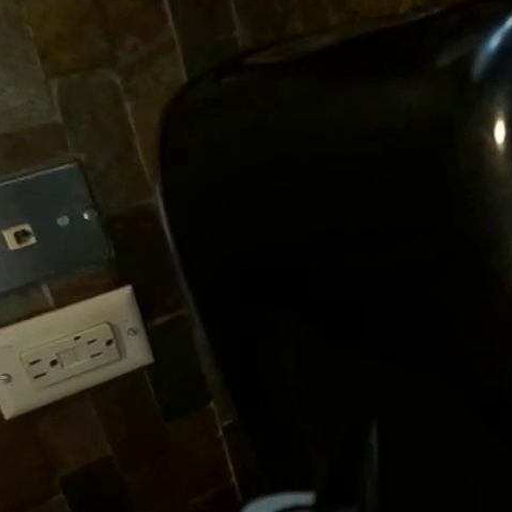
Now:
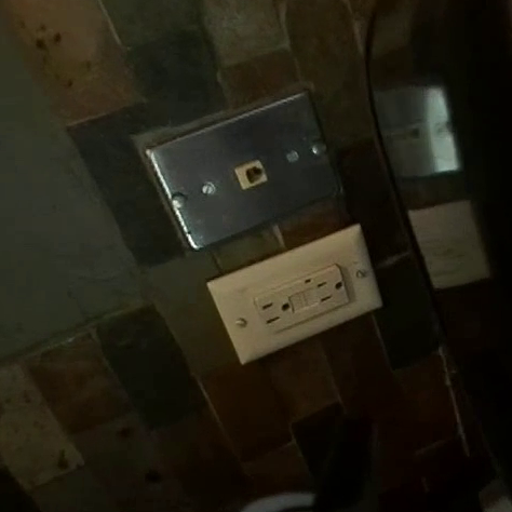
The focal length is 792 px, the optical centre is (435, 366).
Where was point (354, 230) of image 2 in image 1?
[126, 290]
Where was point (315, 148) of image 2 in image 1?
[87, 214]
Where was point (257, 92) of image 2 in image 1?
[27, 160]
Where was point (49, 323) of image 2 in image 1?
out of view
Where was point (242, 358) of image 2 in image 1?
[6, 413]
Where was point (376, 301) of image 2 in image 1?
[148, 358]
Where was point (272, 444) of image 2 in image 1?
[37, 499]
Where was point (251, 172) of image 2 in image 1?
[19, 234]
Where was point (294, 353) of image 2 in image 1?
[62, 408]
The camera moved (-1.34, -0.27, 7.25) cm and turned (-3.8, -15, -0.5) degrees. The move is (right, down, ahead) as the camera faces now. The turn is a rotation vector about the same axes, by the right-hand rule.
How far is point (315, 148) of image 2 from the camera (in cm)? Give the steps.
Same point in image 1: (87, 214)
Lens distortion: small
With the camera's turn undone = (87, 214) rotated by (3.8, 15, 0.5) degrees = (312, 170)
Disparity in y = 170 − 148 = 22 px
Pixels from centre = 170 − 366 = -196 px
Depth = (focal length × move down − pixels from centre × move ahead) / disparity = (792 × (-0.27) − (-196) × 7.25) / 22 = (-213.84 − (-1421)) / 22 = 1207.16 / 22 = 54.9 cm
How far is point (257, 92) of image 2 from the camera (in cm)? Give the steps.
Same point in image 1: (27, 160)
Lens distortion: small
With the camera's turn undone = (27, 160) rotated by (3.8, 15, 0.5) degrees = (260, 122)
Disparity in y = 122 − 92 = 30 px
Pixels from centre = 122 − 366 = -244 px
Depth = (focal length × move down − pixels from centre × move ahead) / disparity = (792 × (-0.27) − (-244) × 7.25) / 30 = (-213.84 − (-1769)) / 30 = 1555.16 / 30 = 51.8 cm
